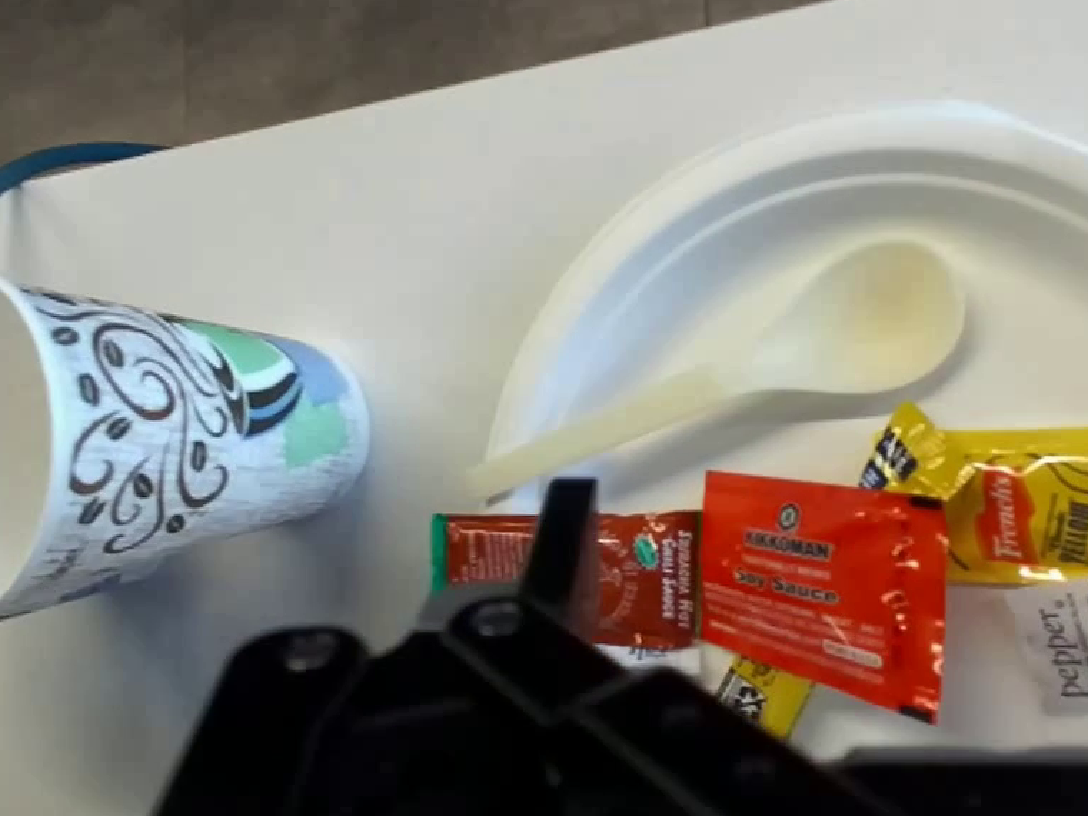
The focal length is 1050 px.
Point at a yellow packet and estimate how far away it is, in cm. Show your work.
Pixel: (1055, 515)
Opposite edges: (1079, 427), (1084, 574)
Span in the image = √((1084 - 1079)² + (574 - 427)²) = 147 px
Actual span ≈ 3.4 cm
Depth = focal length × actual span / span in the image = 1050 × 3.4 / 147 = 24.3 cm
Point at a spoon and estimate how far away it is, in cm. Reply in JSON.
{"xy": [865, 329], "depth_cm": 26.2}
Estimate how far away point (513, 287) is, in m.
0.320
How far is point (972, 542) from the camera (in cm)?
25.2
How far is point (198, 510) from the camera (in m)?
0.285
